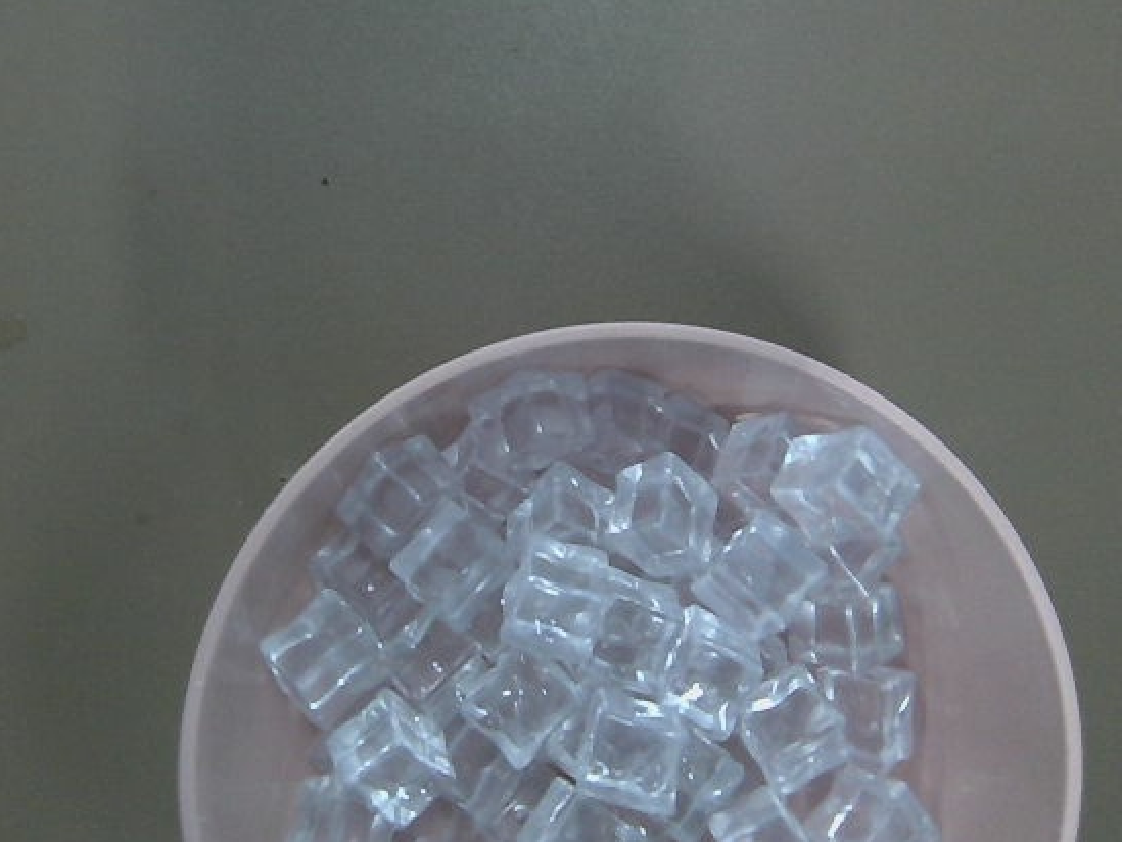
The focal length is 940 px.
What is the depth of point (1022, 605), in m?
0.21
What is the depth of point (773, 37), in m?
0.30
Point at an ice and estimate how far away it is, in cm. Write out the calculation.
Pixel: (328, 657)
Edges: (285, 692), (367, 624)
Apparent size = sqrt((367 - 285)**2 + (692 - 624)**2) = 107 px
Actual size ~ 2.6 cm
Depth = focal length * actual size / apparent size = 940 * 2.6 / 107 = 22.8 cm
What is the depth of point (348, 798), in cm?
24.5
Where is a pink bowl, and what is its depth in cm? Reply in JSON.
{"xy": [1000, 749], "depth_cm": 23.0}
